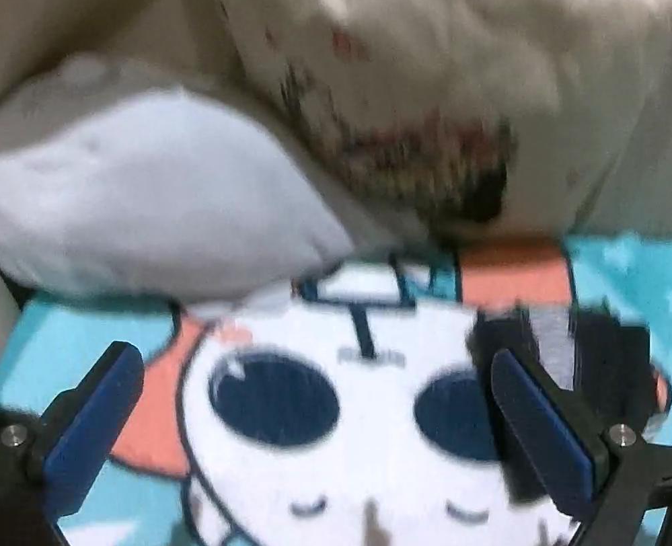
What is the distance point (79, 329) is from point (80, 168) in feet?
0.52

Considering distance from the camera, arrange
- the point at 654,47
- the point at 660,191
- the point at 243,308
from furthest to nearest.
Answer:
the point at 660,191, the point at 243,308, the point at 654,47

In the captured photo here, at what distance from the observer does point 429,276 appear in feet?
1.30

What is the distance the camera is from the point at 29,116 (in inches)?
10.61

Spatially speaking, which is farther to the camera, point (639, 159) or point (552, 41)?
point (639, 159)

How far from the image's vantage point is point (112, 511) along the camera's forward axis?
230 millimetres

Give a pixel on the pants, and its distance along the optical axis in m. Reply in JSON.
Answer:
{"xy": [570, 350], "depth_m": 0.279}

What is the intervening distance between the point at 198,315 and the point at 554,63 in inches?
13.85

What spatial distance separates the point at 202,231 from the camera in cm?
30.1

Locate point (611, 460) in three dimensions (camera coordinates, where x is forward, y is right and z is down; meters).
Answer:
(0.064, 0.055, 0.040)

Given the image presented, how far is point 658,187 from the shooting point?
403 millimetres

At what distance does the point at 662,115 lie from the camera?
0.34 m

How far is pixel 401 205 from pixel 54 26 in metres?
0.37

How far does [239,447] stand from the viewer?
0.28m

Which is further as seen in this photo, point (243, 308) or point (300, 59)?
point (243, 308)

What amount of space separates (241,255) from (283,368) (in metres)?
0.10

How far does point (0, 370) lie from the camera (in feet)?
0.96

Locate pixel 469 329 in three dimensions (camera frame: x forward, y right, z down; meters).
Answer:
(0.353, 0.119, 0.052)
